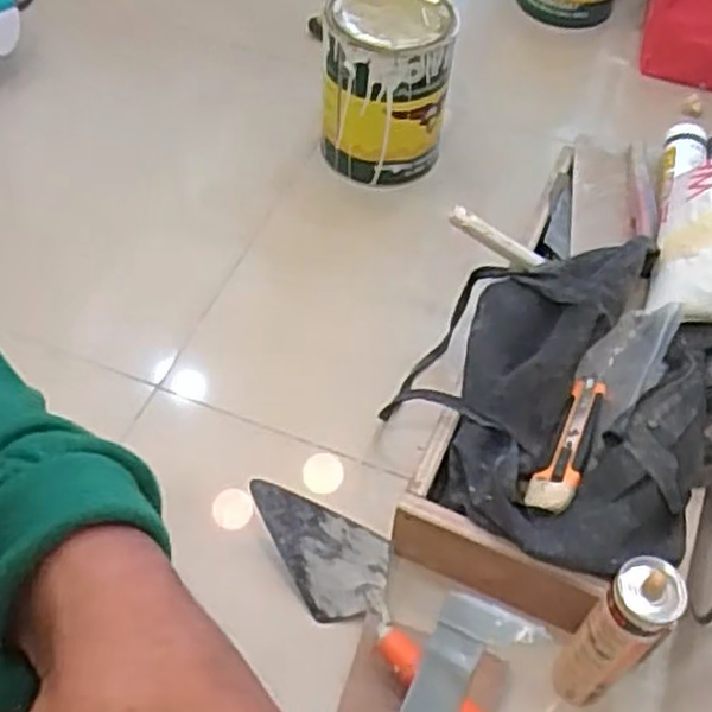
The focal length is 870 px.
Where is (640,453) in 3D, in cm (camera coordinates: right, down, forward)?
(24.1, 8.3, 73.6)

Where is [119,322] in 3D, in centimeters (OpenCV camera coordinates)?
(-46.4, -6.7, 172.7)

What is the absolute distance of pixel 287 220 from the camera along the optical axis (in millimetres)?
1311

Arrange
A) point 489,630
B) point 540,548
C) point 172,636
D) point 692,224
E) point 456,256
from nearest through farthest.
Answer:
point 172,636 → point 489,630 → point 540,548 → point 692,224 → point 456,256

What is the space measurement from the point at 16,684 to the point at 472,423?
22.62 inches

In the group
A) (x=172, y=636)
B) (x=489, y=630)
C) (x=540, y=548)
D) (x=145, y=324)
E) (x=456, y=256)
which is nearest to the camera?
(x=172, y=636)

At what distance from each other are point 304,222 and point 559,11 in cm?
53.4

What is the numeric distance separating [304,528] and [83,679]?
0.601 metres

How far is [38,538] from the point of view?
0.246 m

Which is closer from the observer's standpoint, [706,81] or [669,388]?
[669,388]

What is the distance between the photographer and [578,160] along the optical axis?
1.019 metres

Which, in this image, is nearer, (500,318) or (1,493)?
(1,493)

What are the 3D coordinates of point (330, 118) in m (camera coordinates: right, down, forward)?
(-0.032, -0.305, 1.120)

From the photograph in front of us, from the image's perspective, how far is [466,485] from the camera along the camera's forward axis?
78.2 cm

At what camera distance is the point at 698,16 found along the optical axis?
1230 mm

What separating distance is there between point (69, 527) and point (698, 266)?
71.1 centimetres

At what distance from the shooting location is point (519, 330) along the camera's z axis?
0.856m

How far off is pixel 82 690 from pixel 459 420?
0.608 m

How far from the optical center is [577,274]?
85.6cm

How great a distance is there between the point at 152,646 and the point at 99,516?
0.044 m

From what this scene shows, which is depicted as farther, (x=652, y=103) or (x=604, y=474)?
(x=652, y=103)

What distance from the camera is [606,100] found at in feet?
4.542

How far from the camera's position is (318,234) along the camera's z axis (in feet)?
4.228
